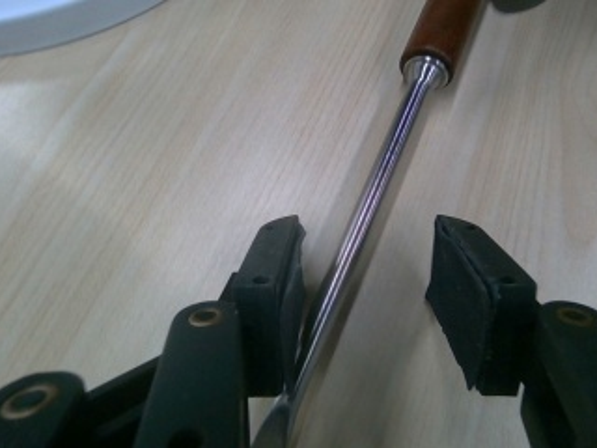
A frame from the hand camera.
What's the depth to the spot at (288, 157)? 123 millimetres.
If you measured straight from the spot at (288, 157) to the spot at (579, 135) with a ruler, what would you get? 94 millimetres.
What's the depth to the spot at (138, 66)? 135 millimetres.
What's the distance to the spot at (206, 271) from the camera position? 112 millimetres.
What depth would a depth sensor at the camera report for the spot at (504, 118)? 126 millimetres.
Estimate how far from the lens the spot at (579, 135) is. 124 millimetres.
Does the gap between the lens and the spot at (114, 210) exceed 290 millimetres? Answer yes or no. No.
